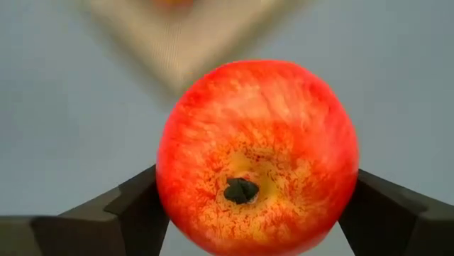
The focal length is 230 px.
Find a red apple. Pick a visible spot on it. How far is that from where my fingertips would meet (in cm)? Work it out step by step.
Where the fingertips would meet: at (250, 170), depth ≈ 11.0 cm
Red apple: at (259, 155), depth ≈ 6.6 cm
Forward = object depth - fingertip depth = 6.6 - 11.0 = -4.4 cm
Right of the fingertips ≈ -0.1 cm
Down from the fingertips ≈ -1.2 cm
Total distance = √(forward² + right² + down²) = √((-4.4)² + (-0.1)² + (-1.2)²) = 4.6 cm
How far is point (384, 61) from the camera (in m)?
0.26
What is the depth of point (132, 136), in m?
0.23
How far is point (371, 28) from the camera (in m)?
0.27
